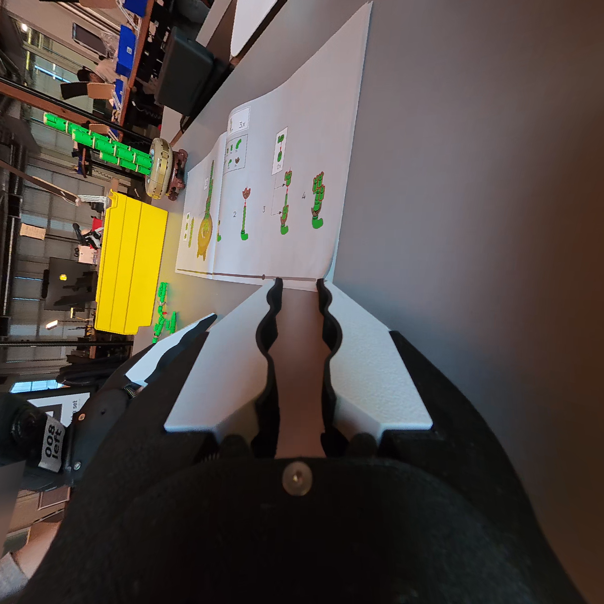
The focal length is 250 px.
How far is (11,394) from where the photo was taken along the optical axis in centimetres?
17.0

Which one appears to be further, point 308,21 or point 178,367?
point 308,21

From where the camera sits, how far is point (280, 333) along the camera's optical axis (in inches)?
7.59

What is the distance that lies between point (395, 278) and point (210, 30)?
57.1cm

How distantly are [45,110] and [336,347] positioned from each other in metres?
7.68

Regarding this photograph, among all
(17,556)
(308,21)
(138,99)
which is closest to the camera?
(308,21)

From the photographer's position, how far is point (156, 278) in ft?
1.87

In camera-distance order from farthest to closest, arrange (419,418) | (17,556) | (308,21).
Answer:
(17,556)
(308,21)
(419,418)

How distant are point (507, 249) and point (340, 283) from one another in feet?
0.26

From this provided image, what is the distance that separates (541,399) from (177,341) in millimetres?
275

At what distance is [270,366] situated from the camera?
0.262 ft

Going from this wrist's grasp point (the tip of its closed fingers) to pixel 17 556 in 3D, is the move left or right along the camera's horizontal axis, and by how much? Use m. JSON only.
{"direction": "left", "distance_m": 0.442}

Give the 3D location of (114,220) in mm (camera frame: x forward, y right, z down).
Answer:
(493, -364, -159)

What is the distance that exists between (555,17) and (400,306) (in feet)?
0.37

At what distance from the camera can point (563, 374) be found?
0.255 ft

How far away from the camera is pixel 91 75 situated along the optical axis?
115.61 inches

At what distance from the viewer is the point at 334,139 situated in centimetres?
16.6

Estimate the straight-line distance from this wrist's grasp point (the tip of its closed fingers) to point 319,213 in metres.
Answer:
0.05

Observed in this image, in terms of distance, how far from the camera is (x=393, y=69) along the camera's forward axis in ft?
0.44

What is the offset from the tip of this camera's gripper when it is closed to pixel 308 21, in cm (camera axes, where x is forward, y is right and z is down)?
(4.8, 0.6, -21.0)

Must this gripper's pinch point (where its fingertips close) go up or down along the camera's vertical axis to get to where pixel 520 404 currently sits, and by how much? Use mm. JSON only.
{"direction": "down", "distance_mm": 48}

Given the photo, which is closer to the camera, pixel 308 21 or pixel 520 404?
pixel 520 404

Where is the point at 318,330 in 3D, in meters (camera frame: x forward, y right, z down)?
(0.162, 0.010, 0.018)

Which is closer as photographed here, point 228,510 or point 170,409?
point 228,510

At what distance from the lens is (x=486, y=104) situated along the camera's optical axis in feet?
0.33

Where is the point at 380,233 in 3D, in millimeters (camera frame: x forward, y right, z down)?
(132, 41, -36)

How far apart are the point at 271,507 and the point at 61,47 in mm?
8507
